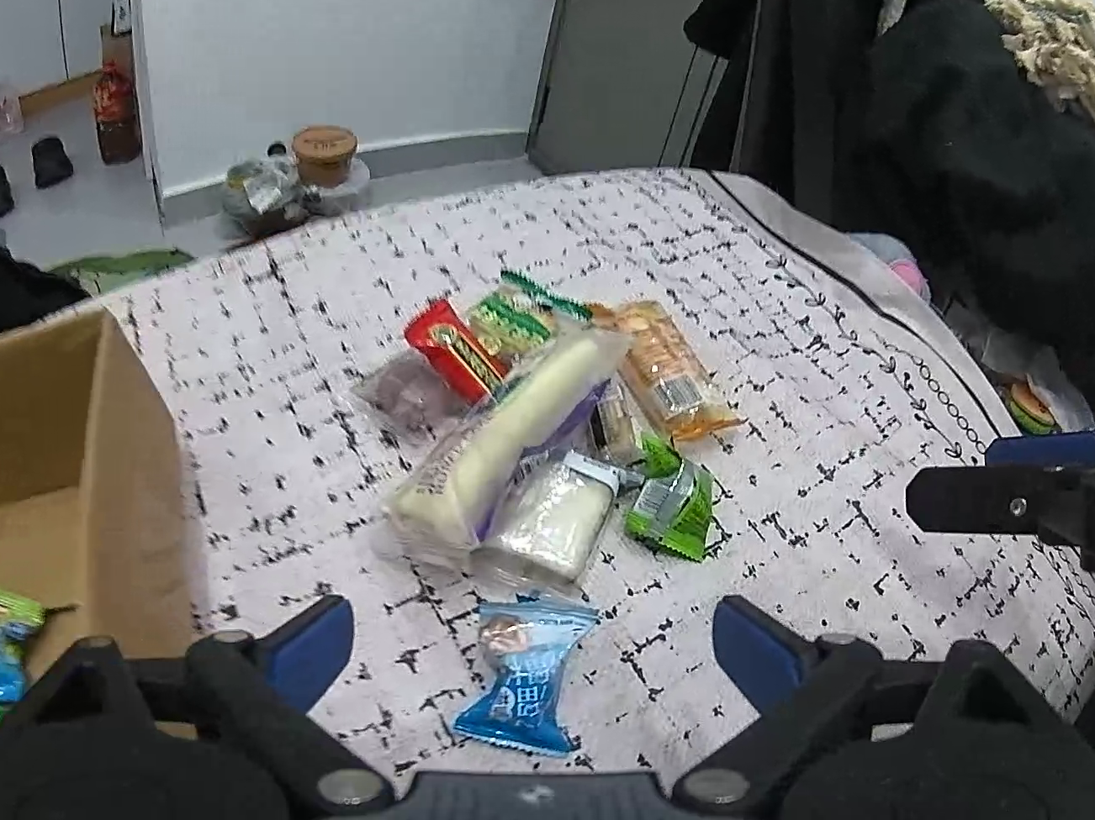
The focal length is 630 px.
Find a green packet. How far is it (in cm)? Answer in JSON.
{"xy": [669, 502], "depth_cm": 27.9}
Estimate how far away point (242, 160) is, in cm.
114.4
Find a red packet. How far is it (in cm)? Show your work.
Pixel: (457, 352)
Opposite edges: (435, 371), (475, 336)
Size in pixels = √((475 - 435)² + (371 - 336)²) = 53 px
Physical size ≈ 2.6 cm
Depth = focal length · physical size / size in pixels = 630 · 2.6 / 53 = 30.9 cm
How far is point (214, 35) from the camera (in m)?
0.890
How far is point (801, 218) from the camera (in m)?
0.470
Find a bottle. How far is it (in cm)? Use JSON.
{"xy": [118, 113], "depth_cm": 114.4}
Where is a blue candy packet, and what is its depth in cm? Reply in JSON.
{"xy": [530, 680], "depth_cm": 21.8}
